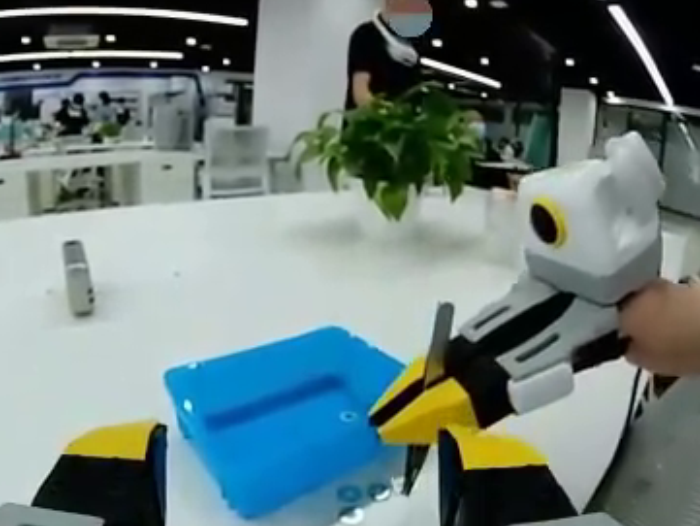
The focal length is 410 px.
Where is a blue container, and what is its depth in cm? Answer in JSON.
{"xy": [274, 414], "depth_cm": 31.3}
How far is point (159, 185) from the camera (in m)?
2.644
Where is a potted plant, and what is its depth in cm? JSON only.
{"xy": [408, 142], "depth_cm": 72.8}
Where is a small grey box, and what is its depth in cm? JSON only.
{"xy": [80, 292], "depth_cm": 43.9}
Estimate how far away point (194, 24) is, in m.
4.700
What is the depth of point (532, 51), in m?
1.692
